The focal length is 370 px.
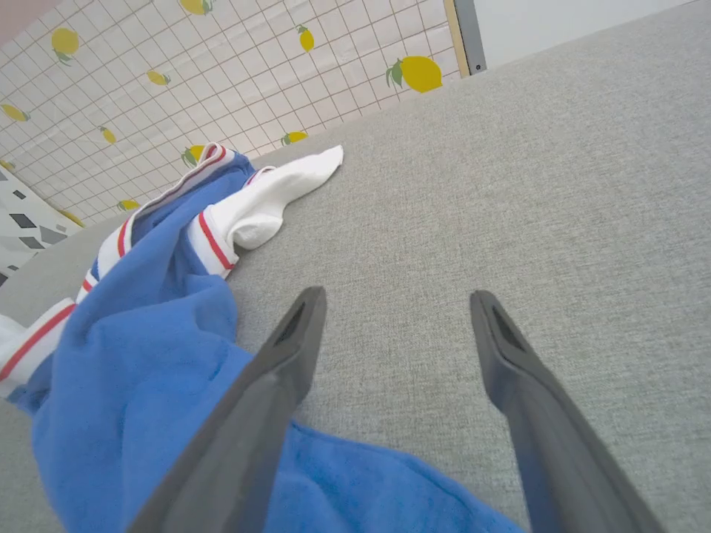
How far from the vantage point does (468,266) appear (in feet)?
0.586

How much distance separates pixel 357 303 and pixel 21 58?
109.5 cm

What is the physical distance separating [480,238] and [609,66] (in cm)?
18.5

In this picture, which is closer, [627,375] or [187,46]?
[627,375]

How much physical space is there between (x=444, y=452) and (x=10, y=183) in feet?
4.737

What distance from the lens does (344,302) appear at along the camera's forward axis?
0.199 meters

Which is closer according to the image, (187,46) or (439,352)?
(439,352)

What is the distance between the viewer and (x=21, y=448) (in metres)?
0.249

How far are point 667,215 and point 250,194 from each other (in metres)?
0.248

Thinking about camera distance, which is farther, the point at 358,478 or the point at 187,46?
the point at 187,46

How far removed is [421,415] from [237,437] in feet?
0.317

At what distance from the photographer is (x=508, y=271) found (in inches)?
6.57

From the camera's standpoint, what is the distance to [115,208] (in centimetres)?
112.9

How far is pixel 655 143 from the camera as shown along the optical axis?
177mm

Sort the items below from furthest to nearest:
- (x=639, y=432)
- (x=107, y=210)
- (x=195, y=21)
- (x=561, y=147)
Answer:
(x=107, y=210) > (x=195, y=21) > (x=561, y=147) > (x=639, y=432)

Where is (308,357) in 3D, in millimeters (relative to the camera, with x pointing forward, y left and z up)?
(89, 11, -22)

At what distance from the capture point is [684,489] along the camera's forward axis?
96 mm

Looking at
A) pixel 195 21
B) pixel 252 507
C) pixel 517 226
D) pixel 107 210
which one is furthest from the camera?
pixel 107 210

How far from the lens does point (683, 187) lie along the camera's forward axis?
6.05 inches

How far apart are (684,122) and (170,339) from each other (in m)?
0.291

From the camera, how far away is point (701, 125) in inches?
6.80

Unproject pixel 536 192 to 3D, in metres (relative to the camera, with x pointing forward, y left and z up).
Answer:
(0.190, -0.099, 0.041)

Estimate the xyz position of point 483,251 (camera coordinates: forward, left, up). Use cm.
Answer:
(18.0, -6.5, 0.8)
